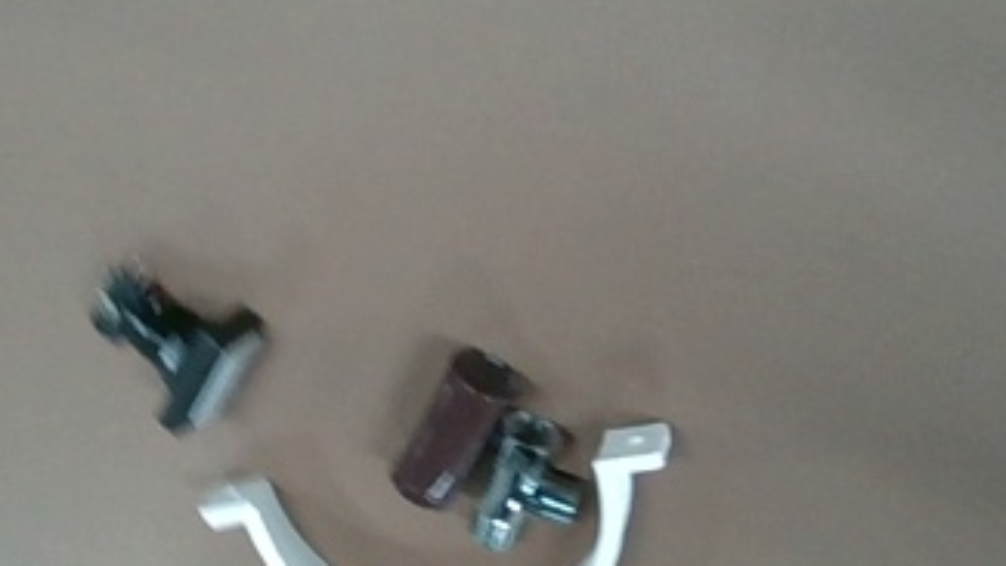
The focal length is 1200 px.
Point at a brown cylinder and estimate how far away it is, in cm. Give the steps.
Pixel: (481, 385)
Endpoints: (406, 499), (499, 360)
Apparent span = sqrt((499 - 406)**2 + (499 - 360)**2) = 167 px
True span ~ 6.7 cm
Distance from the camera = focal length * true span / apparent span = 1200 * 6.7 / 167 = 48.1 cm
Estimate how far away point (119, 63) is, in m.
0.45
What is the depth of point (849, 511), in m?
0.47
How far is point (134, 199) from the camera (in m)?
0.47
